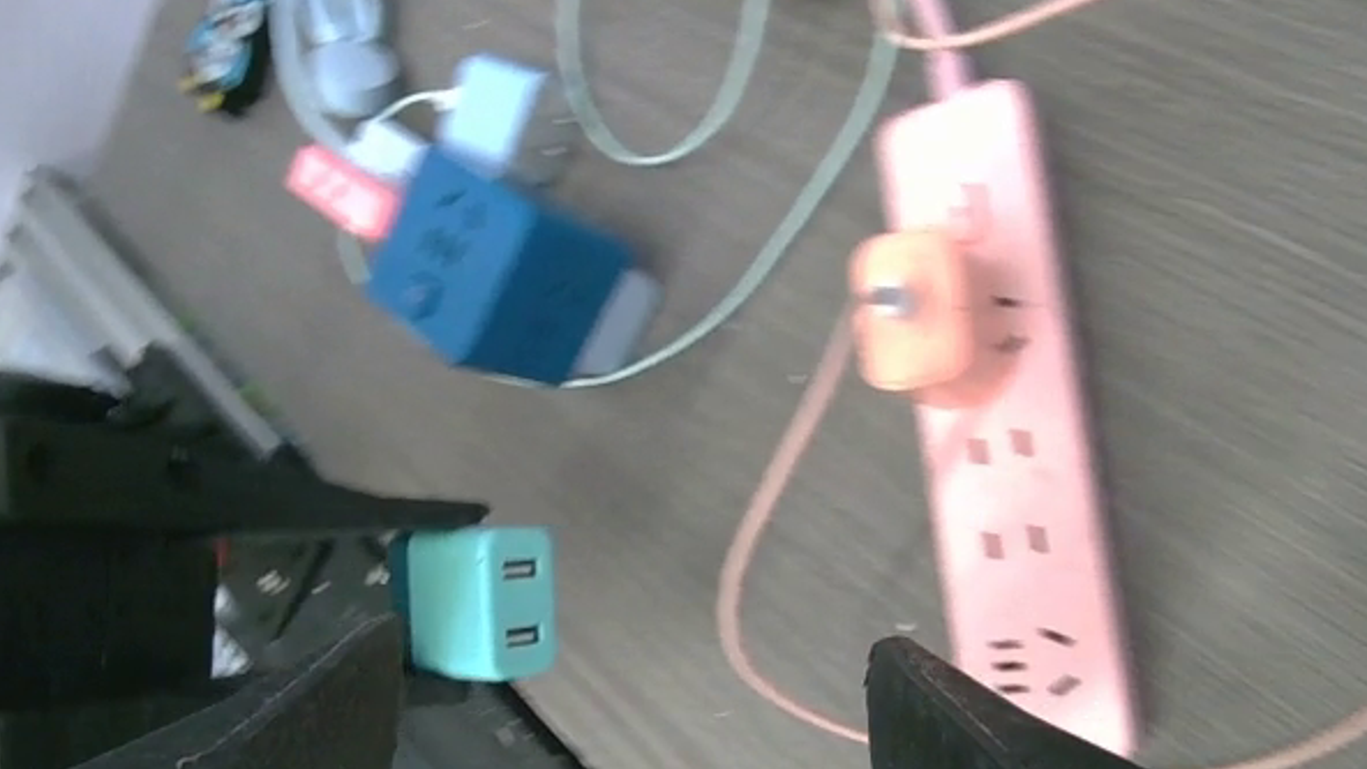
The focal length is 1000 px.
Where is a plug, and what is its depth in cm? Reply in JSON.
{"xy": [472, 573], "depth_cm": 26.2}
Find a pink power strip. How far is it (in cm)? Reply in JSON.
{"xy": [1003, 423], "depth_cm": 29.0}
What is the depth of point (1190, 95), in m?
0.290
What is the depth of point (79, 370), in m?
0.632
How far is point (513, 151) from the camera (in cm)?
40.2
